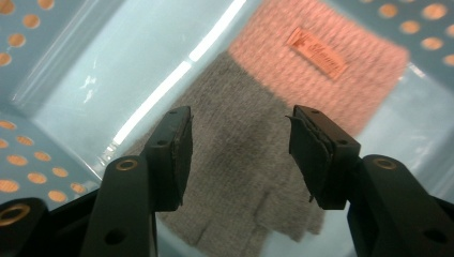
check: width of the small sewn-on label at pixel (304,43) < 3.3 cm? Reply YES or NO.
YES

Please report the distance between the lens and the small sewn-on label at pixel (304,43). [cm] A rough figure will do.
That's 15 cm.

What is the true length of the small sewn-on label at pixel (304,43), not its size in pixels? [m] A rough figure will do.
Somewhere around 0.04 m.

